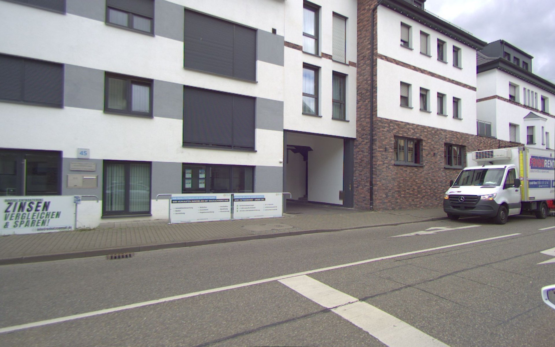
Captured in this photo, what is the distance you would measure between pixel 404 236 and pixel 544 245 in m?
3.11

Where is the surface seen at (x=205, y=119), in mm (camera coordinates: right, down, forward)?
(-2820, -2052, 10855)

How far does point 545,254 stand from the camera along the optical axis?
599 centimetres

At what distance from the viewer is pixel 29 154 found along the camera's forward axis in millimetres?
8316

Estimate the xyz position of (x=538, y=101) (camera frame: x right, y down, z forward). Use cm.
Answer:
(2300, -637, 2531)

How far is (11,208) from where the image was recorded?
703 cm

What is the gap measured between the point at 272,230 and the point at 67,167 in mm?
6477

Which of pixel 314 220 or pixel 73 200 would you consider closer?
pixel 73 200

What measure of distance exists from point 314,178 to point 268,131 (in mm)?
6050

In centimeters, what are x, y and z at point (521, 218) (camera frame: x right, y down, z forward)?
(1033, 177, 1218)

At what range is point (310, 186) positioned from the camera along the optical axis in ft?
57.2

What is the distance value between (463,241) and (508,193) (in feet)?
18.1

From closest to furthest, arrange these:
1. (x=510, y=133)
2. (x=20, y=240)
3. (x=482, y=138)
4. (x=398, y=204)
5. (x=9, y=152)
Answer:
(x=20, y=240) → (x=9, y=152) → (x=398, y=204) → (x=482, y=138) → (x=510, y=133)

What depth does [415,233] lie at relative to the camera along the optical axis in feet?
29.0

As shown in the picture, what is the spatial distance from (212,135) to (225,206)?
2.82m

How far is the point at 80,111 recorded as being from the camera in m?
8.79

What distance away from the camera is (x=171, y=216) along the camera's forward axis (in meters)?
8.98

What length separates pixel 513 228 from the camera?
31.5ft

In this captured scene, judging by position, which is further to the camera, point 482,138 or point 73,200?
point 482,138

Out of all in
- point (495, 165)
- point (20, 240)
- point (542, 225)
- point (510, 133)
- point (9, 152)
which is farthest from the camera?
point (510, 133)

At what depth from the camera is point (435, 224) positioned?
10.7 meters

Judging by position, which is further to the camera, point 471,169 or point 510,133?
point 510,133

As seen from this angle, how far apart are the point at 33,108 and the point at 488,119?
25.0 metres
